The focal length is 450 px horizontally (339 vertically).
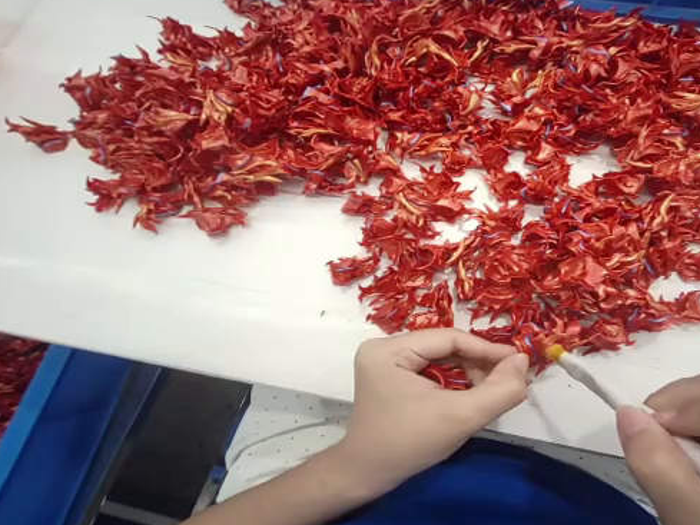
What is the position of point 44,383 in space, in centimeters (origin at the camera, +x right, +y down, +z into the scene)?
(-26.4, 14.1, 46.8)

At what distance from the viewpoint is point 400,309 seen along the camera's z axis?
0.947 feet

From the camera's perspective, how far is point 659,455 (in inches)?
5.41

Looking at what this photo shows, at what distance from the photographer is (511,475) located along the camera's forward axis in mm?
314

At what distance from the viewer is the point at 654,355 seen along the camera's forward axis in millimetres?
257

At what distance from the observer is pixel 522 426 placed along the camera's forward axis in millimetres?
265

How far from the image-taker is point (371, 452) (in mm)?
209

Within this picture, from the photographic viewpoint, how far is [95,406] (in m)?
0.531

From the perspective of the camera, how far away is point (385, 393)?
0.210m

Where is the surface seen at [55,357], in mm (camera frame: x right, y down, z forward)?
(-255, 110, 466)

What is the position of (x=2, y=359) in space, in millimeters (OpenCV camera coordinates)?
(-370, 138, 582)

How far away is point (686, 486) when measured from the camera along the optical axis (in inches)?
5.16
